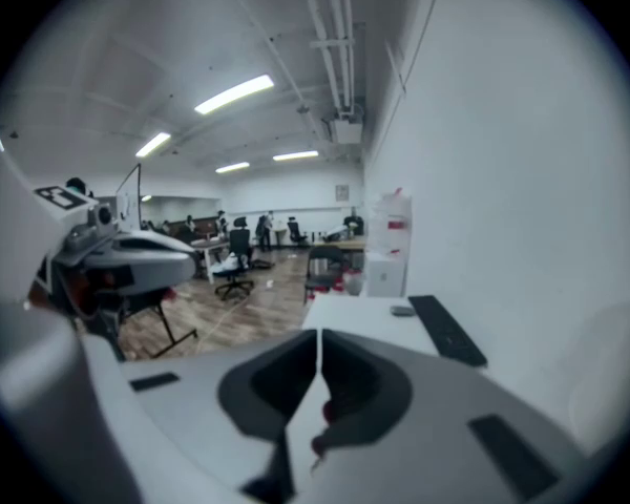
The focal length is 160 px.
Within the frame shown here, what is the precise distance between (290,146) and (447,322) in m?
5.43

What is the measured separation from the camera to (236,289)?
2695mm

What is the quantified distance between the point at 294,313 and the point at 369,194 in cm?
315.8

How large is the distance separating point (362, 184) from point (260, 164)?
3.85 meters

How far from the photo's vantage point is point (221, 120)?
2644 mm

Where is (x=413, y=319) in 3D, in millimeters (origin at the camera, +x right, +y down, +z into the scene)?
(402, 280, 549)

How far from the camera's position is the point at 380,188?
2.13m

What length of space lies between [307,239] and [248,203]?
9.660ft

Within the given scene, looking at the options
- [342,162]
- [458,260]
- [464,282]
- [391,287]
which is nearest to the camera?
[464,282]

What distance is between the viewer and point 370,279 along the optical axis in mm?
1161

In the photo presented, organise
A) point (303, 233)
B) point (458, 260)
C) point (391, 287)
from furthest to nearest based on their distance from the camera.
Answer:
1. point (303, 233)
2. point (391, 287)
3. point (458, 260)

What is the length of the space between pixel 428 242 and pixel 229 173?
7608 millimetres

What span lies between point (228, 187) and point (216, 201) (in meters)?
0.88

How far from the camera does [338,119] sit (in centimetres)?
234.5

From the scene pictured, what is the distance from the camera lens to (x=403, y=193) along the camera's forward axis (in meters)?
1.03

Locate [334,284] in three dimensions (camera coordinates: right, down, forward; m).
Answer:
(0.227, 0.375, 1.797)

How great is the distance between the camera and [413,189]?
94.1cm

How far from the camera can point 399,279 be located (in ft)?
3.64

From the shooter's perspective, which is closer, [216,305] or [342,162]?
[216,305]

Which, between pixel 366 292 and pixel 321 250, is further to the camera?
pixel 321 250

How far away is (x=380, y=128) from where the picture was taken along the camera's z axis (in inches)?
68.61

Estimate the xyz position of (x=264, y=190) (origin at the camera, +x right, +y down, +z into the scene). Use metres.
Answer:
(-2.051, -2.466, 5.915)

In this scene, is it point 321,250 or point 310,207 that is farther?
point 310,207
